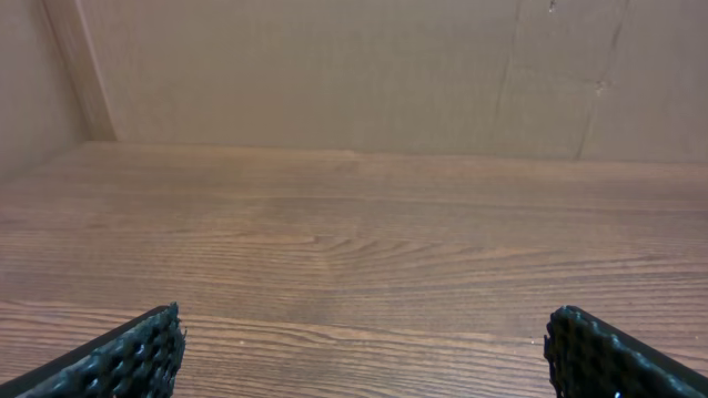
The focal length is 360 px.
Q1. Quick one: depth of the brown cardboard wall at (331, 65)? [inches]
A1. About 22.3 in.

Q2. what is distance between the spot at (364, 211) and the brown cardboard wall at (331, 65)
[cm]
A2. About 25.5 cm.

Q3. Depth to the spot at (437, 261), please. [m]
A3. About 0.374 m.

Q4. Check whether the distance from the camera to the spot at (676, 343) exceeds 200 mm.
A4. Yes.

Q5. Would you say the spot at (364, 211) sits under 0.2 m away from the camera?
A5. No.

